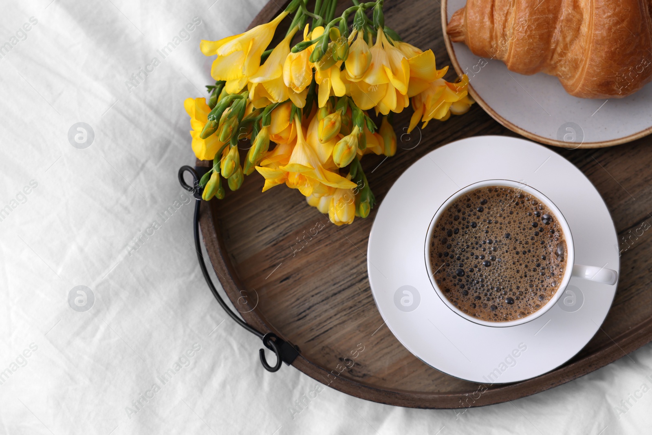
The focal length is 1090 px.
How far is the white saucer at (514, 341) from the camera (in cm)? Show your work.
Edges: (366, 259), (619, 259)
Physical size ≈ 16.7 cm
Size in pixels = 619 − 366 = 253 px
Distance from the camera = focal length × physical size / size in pixels = 1090 × 16.7 / 253 = 71.9 cm
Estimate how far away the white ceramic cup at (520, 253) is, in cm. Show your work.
Edges: (427, 273), (617, 273)
Physical size ≈ 11.9 cm
Size in pixels = 617 − 427 = 190 px
Distance from the camera = focal length × physical size / size in pixels = 1090 × 11.9 / 190 = 68.3 cm
